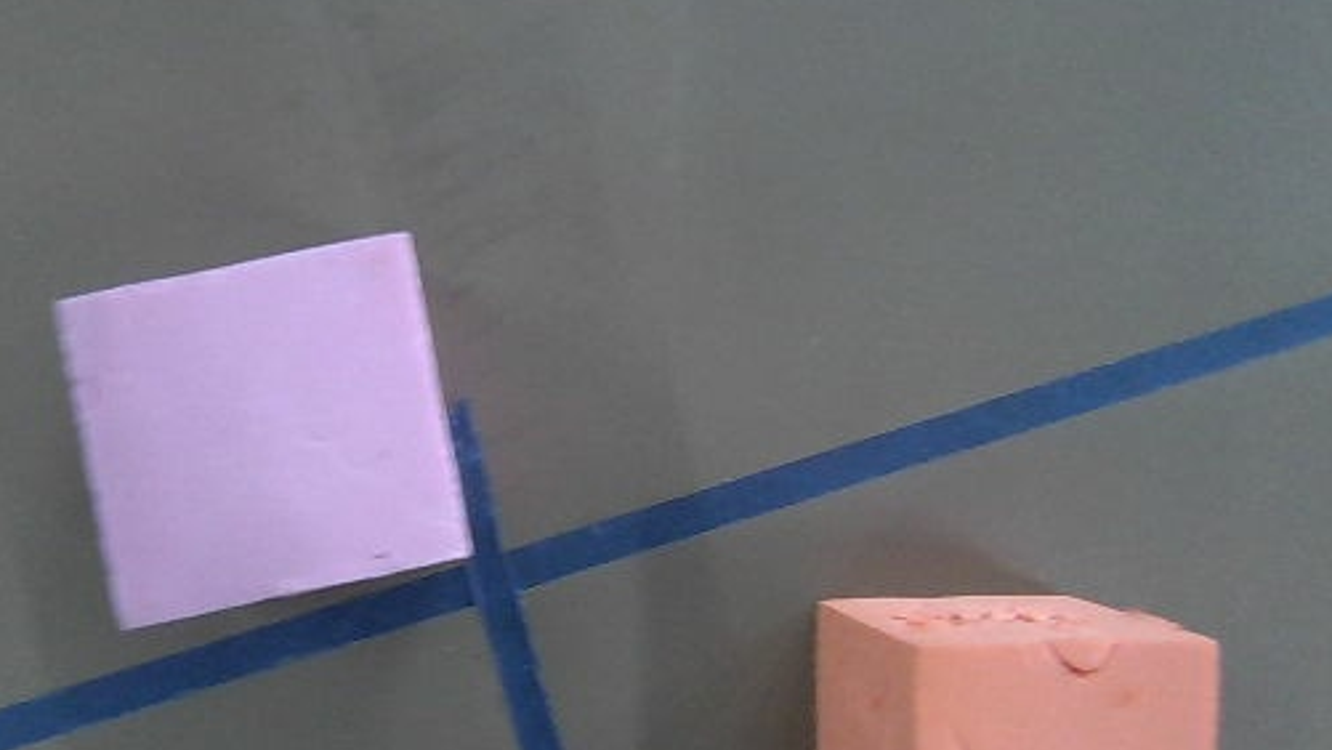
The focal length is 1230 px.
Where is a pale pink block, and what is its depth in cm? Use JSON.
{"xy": [259, 402], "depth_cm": 22.1}
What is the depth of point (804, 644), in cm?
29.2
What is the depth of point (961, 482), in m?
0.295
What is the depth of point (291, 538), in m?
0.222
